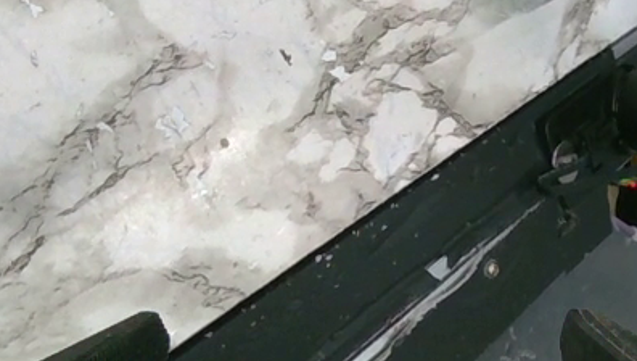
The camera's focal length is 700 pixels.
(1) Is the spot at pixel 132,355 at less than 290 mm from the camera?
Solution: Yes.
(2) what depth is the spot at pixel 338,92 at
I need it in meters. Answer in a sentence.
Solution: The spot at pixel 338,92 lies at roughly 0.365 m from the camera.
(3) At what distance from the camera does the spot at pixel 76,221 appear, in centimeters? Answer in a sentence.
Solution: From where the picture was taken, the spot at pixel 76,221 is about 29.1 cm away.
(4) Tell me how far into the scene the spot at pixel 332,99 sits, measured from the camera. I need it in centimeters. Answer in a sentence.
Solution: The camera is separated from the spot at pixel 332,99 by 36.3 cm.
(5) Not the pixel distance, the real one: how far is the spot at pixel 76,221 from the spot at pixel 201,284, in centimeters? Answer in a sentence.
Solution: Measured point to point, the spot at pixel 76,221 and the spot at pixel 201,284 are 6.2 cm apart.
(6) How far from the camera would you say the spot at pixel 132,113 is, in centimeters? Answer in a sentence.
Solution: The estimated depth of the spot at pixel 132,113 from the camera is 30.3 cm.
